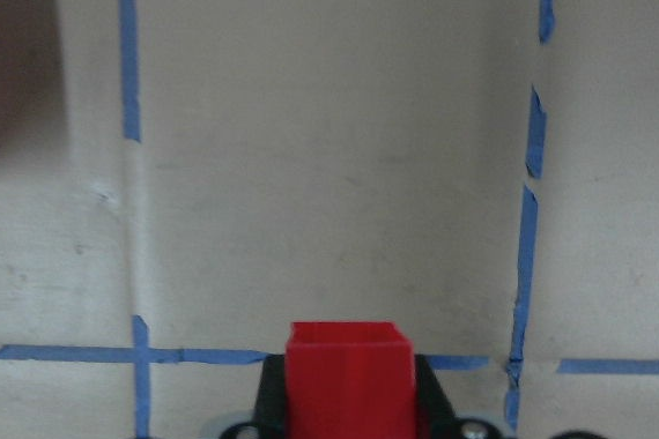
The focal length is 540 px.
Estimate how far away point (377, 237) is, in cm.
32.7
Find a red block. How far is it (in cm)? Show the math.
Position in the image: (350, 373)
Endpoints: (288, 396), (414, 396)
Size in the image = 414 - 288 = 126 px
True size ≈ 3.1 cm
Depth = focal length * true size / size in the image = 540 * 3.1 / 126 = 13.3 cm
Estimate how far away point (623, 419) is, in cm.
35.0
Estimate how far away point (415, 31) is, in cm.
30.6
